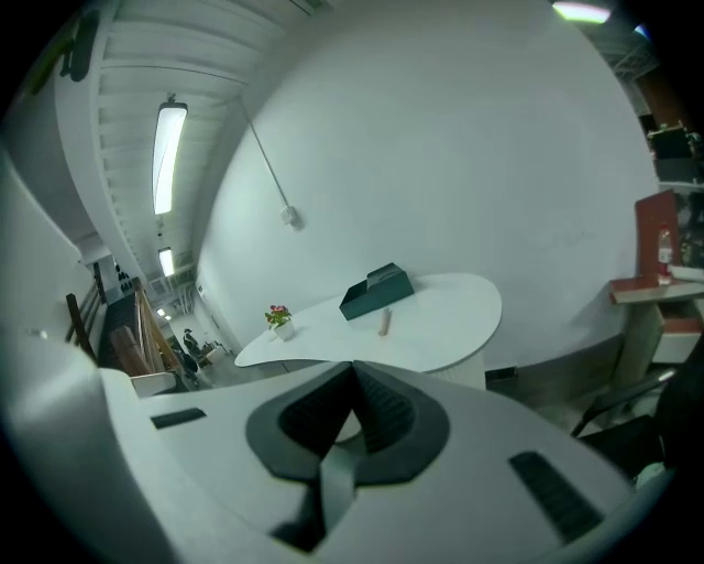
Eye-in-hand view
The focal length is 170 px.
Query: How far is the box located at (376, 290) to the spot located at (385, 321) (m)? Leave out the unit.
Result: 0.120
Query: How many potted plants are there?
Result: One
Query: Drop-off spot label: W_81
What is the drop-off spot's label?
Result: The drop-off spot's label is W_81.
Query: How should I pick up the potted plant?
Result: Grip the pot gently, keeping it upright.
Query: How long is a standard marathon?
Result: A standard marathon is about 42.2 kilometres long.
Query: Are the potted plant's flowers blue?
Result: No, the flowers are red.
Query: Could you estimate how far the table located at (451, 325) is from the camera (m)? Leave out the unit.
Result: 0.293
